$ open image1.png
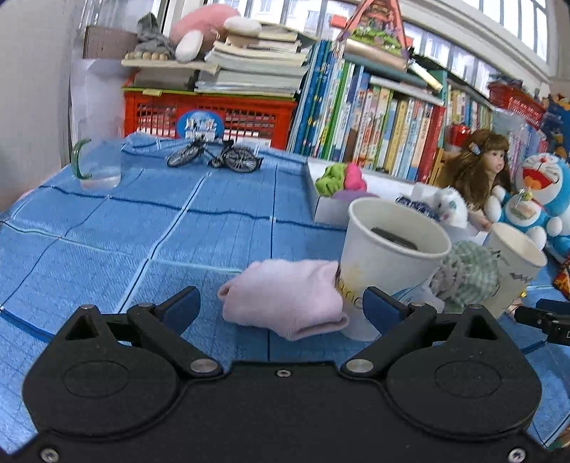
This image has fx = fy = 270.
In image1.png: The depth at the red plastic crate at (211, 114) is 49.8 cm.
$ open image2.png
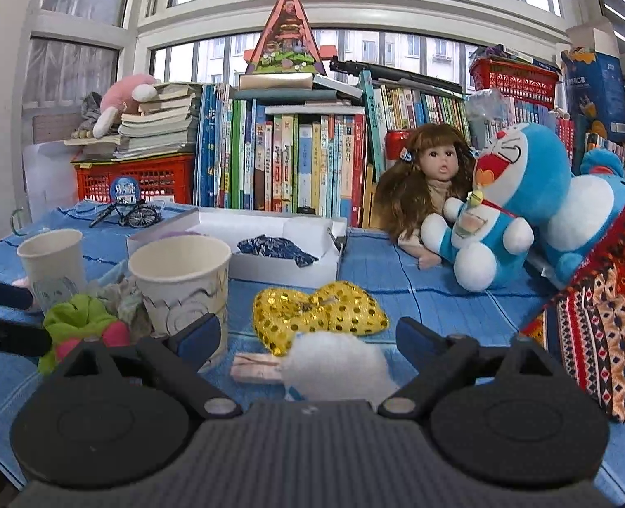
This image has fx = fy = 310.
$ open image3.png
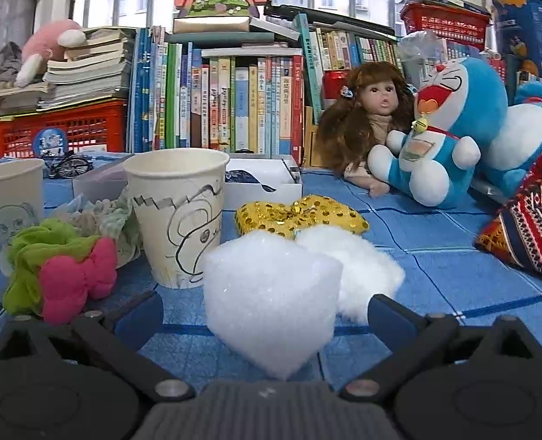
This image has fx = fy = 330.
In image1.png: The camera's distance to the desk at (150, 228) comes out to 25.3 cm.
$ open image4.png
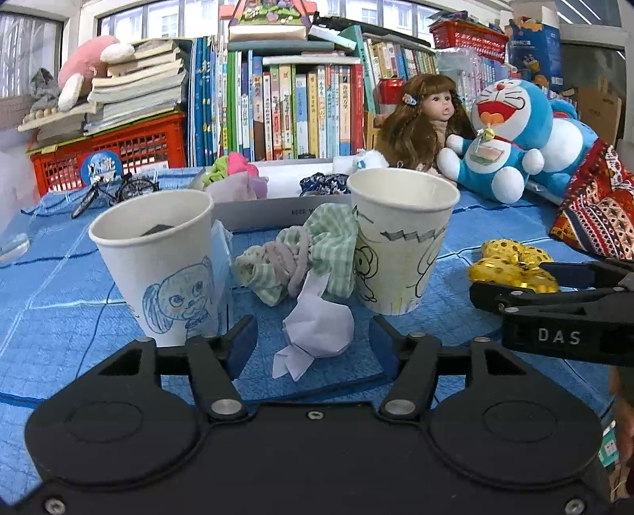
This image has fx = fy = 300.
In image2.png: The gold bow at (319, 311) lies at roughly 24.8 cm from the camera.
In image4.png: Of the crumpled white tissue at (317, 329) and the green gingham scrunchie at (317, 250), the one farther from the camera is the green gingham scrunchie.
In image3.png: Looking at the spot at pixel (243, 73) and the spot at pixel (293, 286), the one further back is the spot at pixel (243, 73).
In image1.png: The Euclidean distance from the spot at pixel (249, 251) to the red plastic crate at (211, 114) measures 37.1 cm.
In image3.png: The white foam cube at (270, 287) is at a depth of 12.9 cm.
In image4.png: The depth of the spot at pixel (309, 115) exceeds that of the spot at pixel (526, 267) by 39.0 cm.
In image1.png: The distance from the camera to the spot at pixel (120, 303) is 16.0 cm.
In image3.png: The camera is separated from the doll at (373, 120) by 52.6 cm.
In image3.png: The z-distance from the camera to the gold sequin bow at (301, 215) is 27.7 cm.
